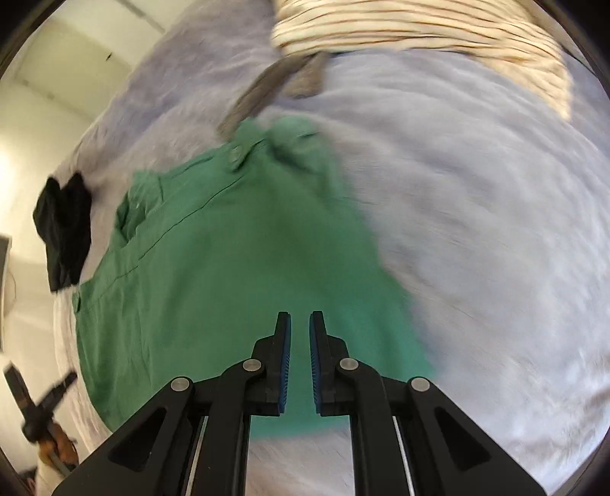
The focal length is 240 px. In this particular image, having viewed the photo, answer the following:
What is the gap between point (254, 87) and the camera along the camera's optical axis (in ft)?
0.842

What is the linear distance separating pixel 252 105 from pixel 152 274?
24.5 centimetres

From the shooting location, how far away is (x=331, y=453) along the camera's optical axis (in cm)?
13.2

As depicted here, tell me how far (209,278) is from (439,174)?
219mm

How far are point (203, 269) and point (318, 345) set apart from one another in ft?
0.510

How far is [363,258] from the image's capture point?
15.4 cm

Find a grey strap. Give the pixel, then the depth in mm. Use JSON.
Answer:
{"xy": [274, 88], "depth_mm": 246}

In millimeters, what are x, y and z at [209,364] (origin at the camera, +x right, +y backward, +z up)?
(-83, -189, -99)

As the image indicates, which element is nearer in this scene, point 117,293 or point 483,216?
point 483,216

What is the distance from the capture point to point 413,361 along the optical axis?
129 mm

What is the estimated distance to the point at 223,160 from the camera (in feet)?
0.727

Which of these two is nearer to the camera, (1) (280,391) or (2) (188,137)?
(1) (280,391)

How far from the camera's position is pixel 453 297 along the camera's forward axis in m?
0.136

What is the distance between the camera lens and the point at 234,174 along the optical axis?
0.691 ft

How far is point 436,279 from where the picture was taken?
0.144m

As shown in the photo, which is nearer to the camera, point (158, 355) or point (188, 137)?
point (158, 355)

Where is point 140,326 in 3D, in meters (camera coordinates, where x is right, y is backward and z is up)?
(-0.204, -0.240, -0.088)

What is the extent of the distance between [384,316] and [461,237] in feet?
0.267
